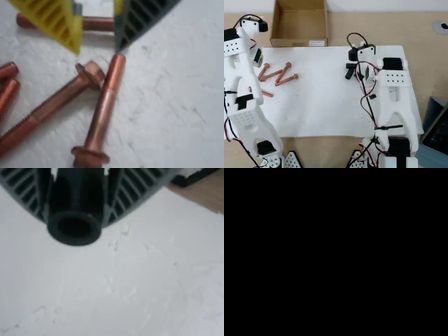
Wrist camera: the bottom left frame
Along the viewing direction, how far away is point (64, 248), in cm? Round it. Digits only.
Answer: 21
